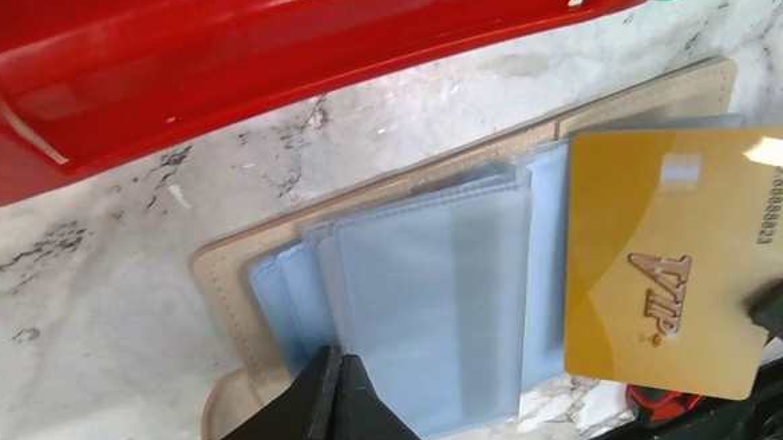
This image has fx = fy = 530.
Question: Would the tan wallet be on the right or left hand side of a person looking over the camera's shoulder?
Answer: Right

Question: Using clock directions with 12 straight ahead, is the tan wallet nearer 3 o'clock or 9 o'clock for someone behind the camera facing the same way?
Answer: 3 o'clock

Question: Which way, left or right, is the wrong direction to pan the camera to centre the gold card at (677,237)?
Answer: Left

